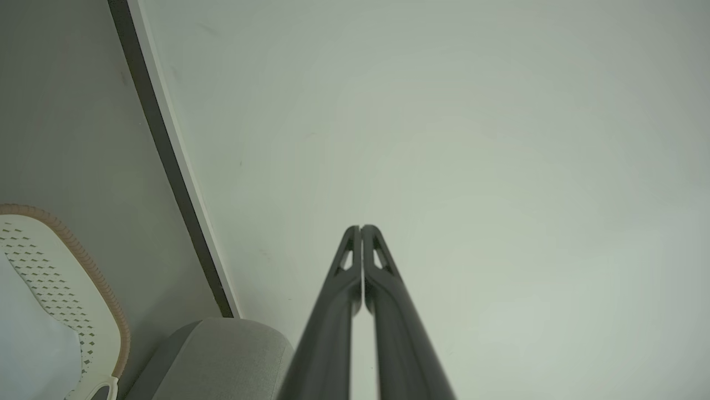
Camera-to-surface at (229,194) range?
1) 35.9 cm 2) 71.0 cm
2) 71.0 cm
The surface at (405,260) is how far from the camera?
1) 80.7 cm 2) 119.6 cm
1) 80.7 cm
Find the distance between the surface at (547,360) and the camera.
1) 61.0 cm 2) 103.5 cm
2) 103.5 cm
From this vantage point, how far off is the surface at (604,34)?
1) 81.6 cm 2) 48.8 cm 3) 136.7 cm
2) 48.8 cm
Distance, the surface at (229,194) to the surface at (229,358)?
1) 9.1 cm 2) 39.3 cm 3) 4.4 cm 4) 18.9 cm
2) 39.3 cm
